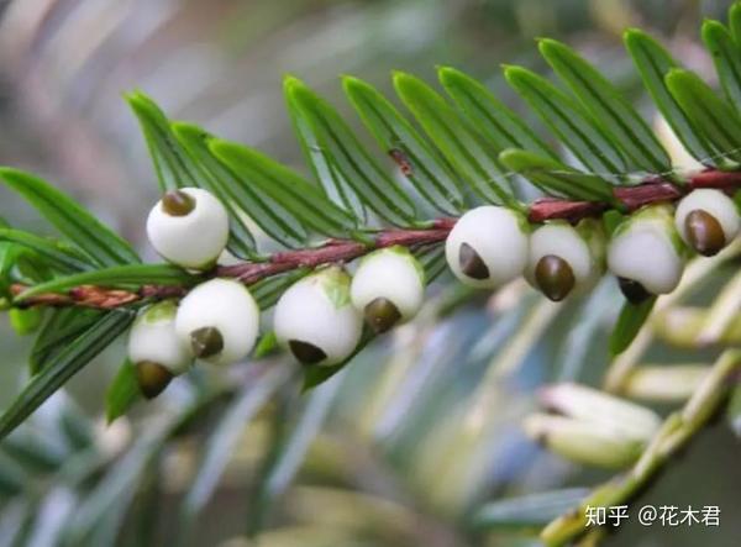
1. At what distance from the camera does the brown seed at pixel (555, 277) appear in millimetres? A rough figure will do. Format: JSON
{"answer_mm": 189}
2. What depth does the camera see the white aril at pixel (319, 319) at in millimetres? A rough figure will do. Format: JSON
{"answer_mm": 187}
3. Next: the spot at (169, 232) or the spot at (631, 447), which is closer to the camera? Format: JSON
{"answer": "spot at (169, 232)"}
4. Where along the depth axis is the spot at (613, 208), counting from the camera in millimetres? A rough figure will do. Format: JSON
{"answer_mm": 196}
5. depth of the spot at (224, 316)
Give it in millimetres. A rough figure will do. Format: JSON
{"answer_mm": 183}
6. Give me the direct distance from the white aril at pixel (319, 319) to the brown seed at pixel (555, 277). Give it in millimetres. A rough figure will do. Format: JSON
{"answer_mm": 27}
